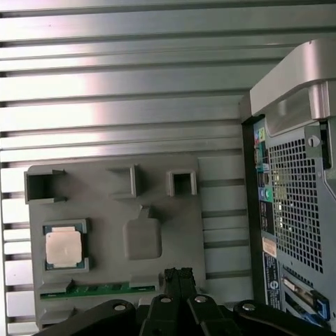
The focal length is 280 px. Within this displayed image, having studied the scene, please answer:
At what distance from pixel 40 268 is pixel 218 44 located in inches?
14.62

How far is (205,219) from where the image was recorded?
362 mm

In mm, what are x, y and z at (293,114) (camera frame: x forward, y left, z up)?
(254, -114, 48)

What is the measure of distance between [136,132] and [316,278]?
0.828ft

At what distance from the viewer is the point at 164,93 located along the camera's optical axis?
366mm

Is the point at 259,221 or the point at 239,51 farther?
the point at 239,51

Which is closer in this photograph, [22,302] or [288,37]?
[22,302]

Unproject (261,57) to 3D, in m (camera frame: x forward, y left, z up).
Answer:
(0.373, -0.124, 0.147)

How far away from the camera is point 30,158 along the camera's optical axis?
14.01 inches

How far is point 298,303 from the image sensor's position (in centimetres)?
29.9

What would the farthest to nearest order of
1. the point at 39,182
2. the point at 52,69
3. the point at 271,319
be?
the point at 52,69
the point at 39,182
the point at 271,319

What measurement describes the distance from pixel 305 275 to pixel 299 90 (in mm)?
161

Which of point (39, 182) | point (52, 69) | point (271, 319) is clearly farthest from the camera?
point (52, 69)

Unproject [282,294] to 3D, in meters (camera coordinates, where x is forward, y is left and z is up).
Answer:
(0.343, -0.141, -0.156)

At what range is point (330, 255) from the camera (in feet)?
0.686

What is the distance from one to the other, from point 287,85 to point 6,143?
33.5 cm

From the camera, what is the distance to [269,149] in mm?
309

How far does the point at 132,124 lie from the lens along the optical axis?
36.3 cm

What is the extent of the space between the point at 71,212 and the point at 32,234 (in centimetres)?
5.7

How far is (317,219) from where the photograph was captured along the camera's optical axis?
0.224 metres

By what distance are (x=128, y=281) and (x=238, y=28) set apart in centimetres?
36.1

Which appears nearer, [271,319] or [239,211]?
[271,319]

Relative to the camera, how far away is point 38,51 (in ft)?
1.186
